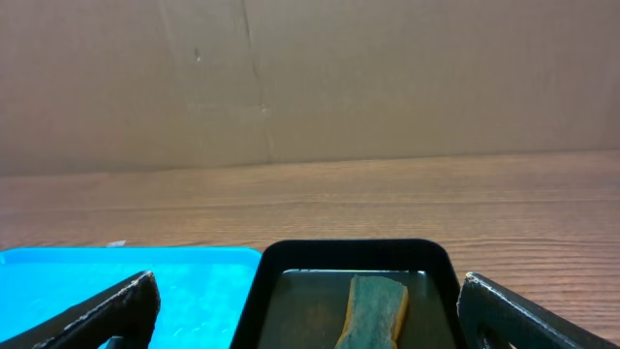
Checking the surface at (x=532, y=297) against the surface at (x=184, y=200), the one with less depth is the surface at (x=532, y=297).
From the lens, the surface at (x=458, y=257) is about 0.356m away.
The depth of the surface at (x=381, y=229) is 0.421m.
